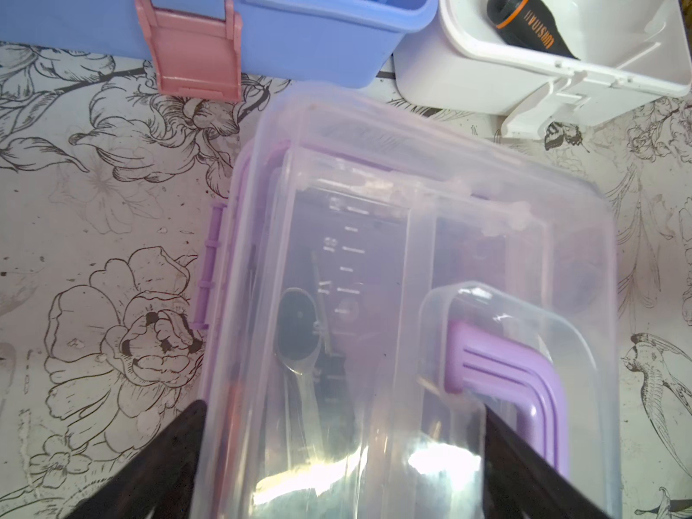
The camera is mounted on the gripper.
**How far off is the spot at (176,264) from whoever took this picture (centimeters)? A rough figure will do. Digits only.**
17

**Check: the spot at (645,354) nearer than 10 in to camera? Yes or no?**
no

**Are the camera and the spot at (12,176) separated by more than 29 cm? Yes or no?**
no

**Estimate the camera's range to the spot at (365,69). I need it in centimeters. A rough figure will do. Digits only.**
20

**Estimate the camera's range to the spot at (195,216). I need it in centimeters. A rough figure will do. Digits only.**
18

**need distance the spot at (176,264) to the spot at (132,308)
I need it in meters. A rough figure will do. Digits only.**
0.03

